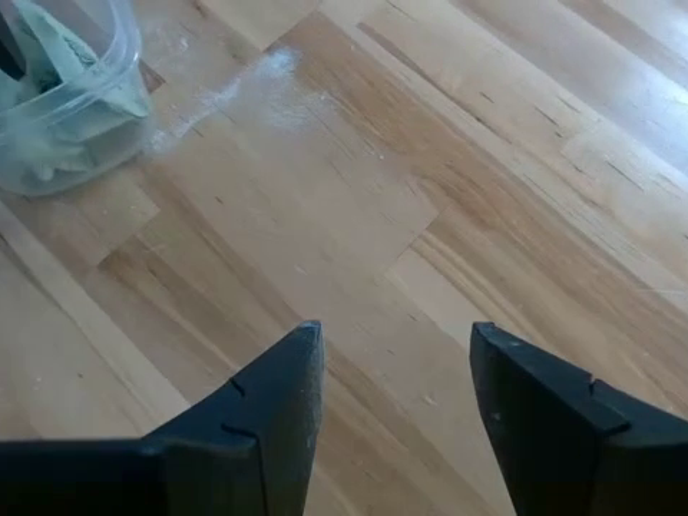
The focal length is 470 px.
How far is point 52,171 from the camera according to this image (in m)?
0.188

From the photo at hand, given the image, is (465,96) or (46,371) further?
(465,96)

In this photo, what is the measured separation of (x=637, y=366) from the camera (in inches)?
7.22

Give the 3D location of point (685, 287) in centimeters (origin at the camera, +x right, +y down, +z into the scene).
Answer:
(14.7, 1.3, 19.4)

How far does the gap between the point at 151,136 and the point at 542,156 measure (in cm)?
17.9

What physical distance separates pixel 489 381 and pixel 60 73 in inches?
7.44

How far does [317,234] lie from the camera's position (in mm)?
198

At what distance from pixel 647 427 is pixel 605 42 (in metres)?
0.240

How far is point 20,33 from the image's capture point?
0.182 meters

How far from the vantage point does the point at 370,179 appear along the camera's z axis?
207 millimetres

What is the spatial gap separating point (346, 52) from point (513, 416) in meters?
0.198

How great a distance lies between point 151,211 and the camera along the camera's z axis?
200 mm

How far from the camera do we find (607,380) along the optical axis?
18.2 centimetres

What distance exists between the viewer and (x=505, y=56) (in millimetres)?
230

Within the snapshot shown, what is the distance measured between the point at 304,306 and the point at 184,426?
4.98 inches

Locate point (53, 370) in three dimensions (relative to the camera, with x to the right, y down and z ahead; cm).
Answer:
(-11.1, 4.3, 17.9)

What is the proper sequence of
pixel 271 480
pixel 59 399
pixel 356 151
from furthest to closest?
pixel 356 151 > pixel 59 399 > pixel 271 480

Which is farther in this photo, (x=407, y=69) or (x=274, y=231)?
(x=407, y=69)

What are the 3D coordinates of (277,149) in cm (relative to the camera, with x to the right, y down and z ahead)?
(-3.0, -4.9, 21.1)

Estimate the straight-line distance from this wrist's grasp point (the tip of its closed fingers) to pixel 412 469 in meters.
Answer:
0.087

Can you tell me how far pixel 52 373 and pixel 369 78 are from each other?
0.607 ft

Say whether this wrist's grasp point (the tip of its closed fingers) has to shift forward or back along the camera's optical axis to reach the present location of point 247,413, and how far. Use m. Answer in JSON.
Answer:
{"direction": "back", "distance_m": 0.043}

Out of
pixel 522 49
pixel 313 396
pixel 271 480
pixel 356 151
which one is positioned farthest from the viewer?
pixel 522 49

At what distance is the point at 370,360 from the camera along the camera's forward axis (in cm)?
18.3

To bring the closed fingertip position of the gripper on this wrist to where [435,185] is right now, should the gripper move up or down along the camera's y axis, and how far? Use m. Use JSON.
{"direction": "up", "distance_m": 0.051}

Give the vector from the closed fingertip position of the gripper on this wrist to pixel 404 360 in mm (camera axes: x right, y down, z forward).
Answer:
(10, 22, 74)

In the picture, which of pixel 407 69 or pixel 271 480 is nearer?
pixel 271 480
